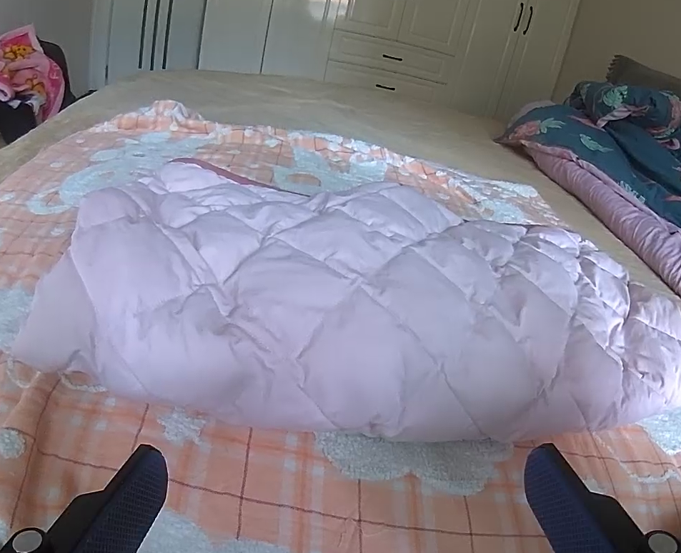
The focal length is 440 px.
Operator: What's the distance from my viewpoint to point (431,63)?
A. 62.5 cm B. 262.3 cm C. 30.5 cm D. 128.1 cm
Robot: B. 262.3 cm
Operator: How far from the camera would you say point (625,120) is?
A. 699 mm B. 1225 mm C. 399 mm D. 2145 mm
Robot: B. 1225 mm
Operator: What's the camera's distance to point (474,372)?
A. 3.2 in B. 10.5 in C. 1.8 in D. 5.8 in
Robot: B. 10.5 in
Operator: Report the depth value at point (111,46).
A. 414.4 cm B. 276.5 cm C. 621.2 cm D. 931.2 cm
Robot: B. 276.5 cm
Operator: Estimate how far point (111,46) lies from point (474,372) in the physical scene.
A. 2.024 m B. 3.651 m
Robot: B. 3.651 m
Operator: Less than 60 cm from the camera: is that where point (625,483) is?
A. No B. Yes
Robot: B. Yes
